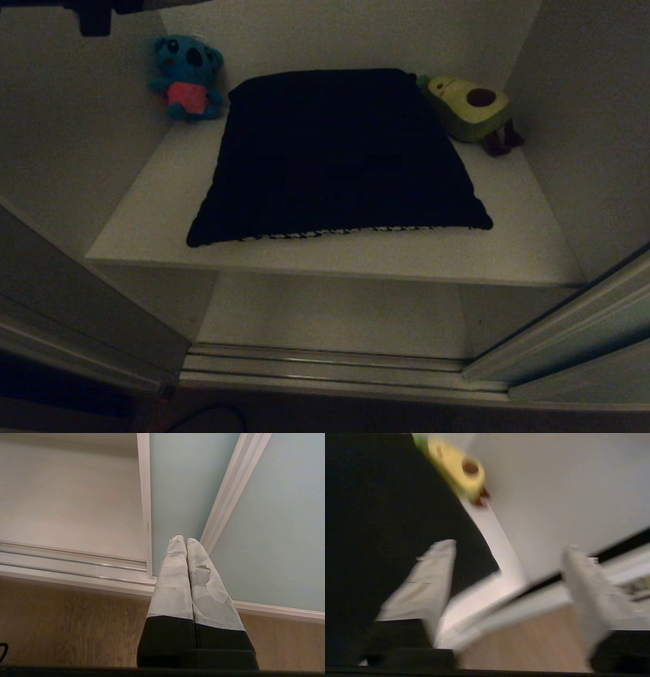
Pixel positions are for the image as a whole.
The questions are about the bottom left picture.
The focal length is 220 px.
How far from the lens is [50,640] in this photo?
64.2 centimetres

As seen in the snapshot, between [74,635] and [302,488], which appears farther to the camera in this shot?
[74,635]

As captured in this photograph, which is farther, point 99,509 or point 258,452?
point 99,509

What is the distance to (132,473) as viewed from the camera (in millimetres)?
819

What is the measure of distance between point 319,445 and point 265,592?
43.2cm

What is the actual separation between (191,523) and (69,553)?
1.553 feet

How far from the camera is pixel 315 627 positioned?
678 millimetres

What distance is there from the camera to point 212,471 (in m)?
0.260

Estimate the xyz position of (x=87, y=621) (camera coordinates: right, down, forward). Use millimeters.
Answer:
(-231, 203, 668)

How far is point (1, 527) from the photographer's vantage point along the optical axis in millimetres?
709

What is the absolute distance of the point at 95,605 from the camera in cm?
68.8

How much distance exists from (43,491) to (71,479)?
0.354 ft

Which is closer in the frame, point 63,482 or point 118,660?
point 118,660

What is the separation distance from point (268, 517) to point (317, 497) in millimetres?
60

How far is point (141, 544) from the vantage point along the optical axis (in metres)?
0.702

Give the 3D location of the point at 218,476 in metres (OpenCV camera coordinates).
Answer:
(0.069, -0.096, 0.264)

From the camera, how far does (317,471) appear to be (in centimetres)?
22.9
